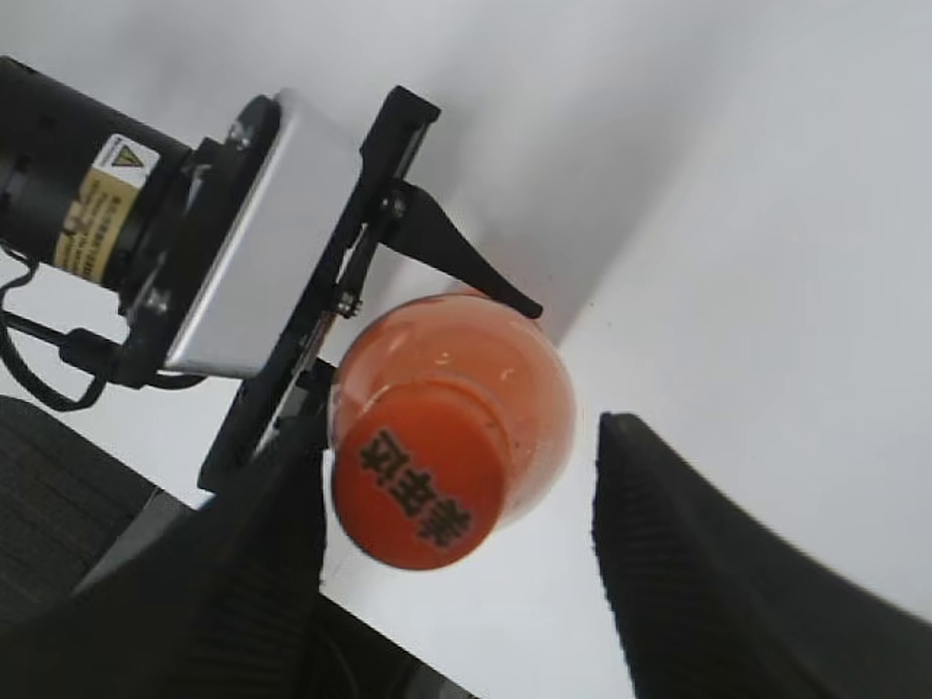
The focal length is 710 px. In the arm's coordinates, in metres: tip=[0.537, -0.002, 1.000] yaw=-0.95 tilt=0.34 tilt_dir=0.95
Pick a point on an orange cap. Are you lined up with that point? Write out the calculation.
Orange cap: pixel (423, 459)
Spot straight below the gripper: (462, 472)
Offset right in the picture ≈ -0.005 m
Offset up in the picture ≈ 0.005 m
Picture right, in the arm's axes = (cos(yaw), sin(yaw)) = (cos(-0.95), sin(-0.95)) = (0.582, -0.813)
Picture up, in the arm's axes = (-sin(yaw), cos(yaw)) = (0.813, 0.582)
Move = offset right × picture right + offset up × picture up = -0.005 × (0.582, -0.813) + 0.005 × (0.813, 0.582) = (0.001, 0.007) m
New position = tip + move = (0.537, -0.002) + (0.001, 0.007) = (0.538, 0.005) m
Distance to move = √(0.001² + 0.007²) = 0.007 m
Lined up (within 0.02 m)? 0.007 < 0.02, so yes
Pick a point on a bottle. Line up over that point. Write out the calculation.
Bottle: pixel (455, 407)
Spot straight below the gripper: (462, 472)
Offset right in the picture ≈ -0.001 m
Offset up in the picture ≈ 0.013 m
Picture right, in the arm's axes = (cos(yaw), sin(yaw)) = (cos(-0.95), sin(-0.95)) = (0.582, -0.813)
Picture up, in the arm's axes = (-sin(yaw), cos(yaw)) = (0.813, 0.582)
Move = offset right × picture right + offset up × picture up = -0.001 × (0.582, -0.813) + 0.013 × (0.813, 0.582) = (0.010, 0.008) m
New position = tip + move = (0.537, -0.002) + (0.010, 0.008) = (0.547, 0.006) m
Distance to move = √(0.010² + 0.008²) = 0.013 m
Lined up already (within 0.02 m)? 0.013 < 0.02, so yes
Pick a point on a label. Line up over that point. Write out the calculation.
Label: pixel (124, 163)
Spot straight below the gripper: (462, 472)
Offset right in the picture ≈ -0.115 m
Offset up in the picture ≈ 0.064 m
Picture right, in the arm's axes = (cos(yaw), sin(yaw)) = (cos(-0.95), sin(-0.95)) = (0.582, -0.813)
Picture up, in the arm's axes = (-sin(yaw), cos(yaw)) = (0.813, 0.582)
Move = offset right × picture right + offset up × picture up = -0.115 × (0.582, -0.813) + 0.064 × (0.813, 0.582) = (-0.015, 0.131) m
New position = tip + move = (0.537, -0.002) + (-0.015, 0.131) = (0.522, 0.129) m
Distance to move = √((-0.015)² + 0.131²) = 0.132 m
Lined up already (within 0.02 m)? 0.132 ≥ 0.02, so no
